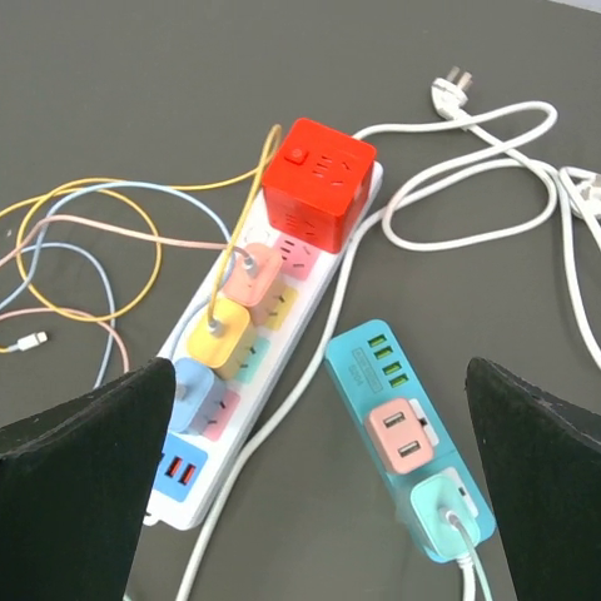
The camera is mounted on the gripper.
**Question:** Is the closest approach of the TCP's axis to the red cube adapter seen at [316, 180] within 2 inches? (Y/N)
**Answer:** N.

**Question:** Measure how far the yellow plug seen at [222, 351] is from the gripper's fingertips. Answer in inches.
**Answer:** 6.3 inches.

